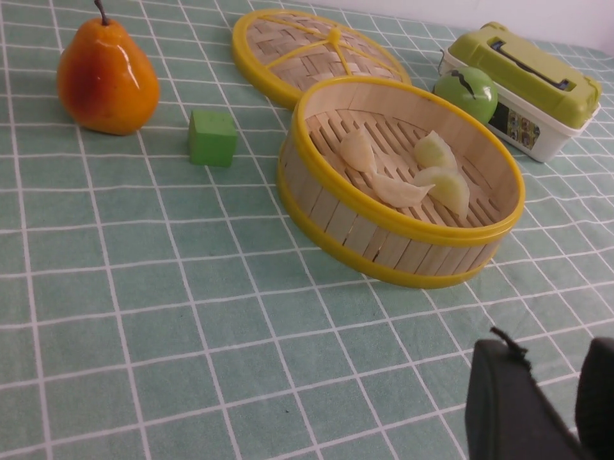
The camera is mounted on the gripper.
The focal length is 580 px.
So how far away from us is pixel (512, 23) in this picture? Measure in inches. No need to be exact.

approx. 40 in

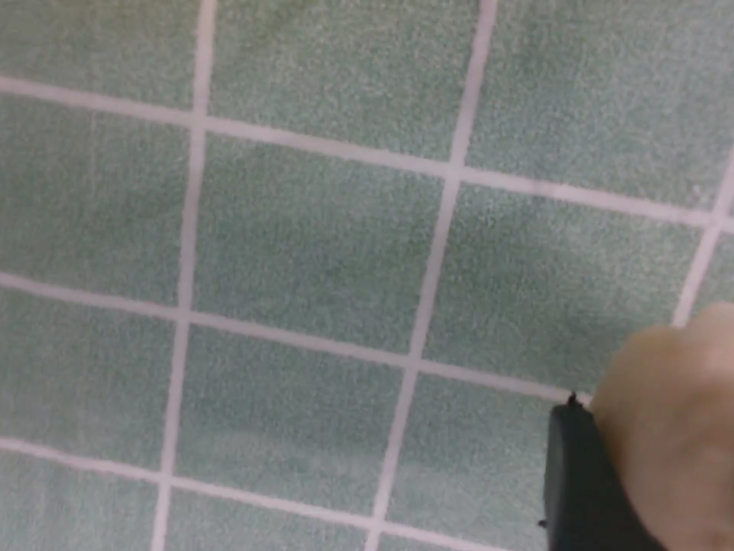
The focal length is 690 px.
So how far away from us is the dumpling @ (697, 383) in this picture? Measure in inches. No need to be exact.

approx. 4 in

